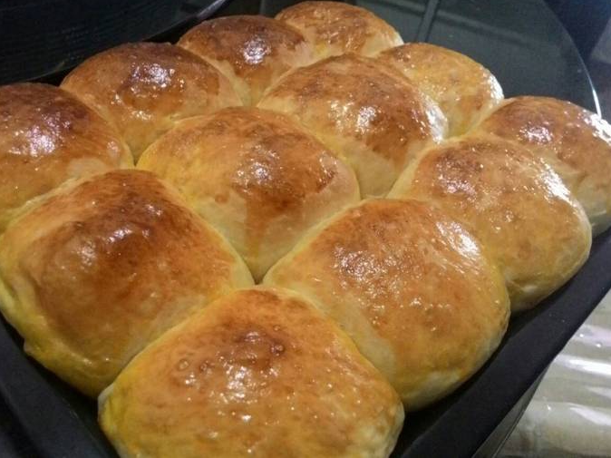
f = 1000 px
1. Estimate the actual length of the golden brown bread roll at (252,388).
Approximately 7.8 centimeters
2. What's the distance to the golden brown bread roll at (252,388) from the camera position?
Approximately 26.7 centimeters
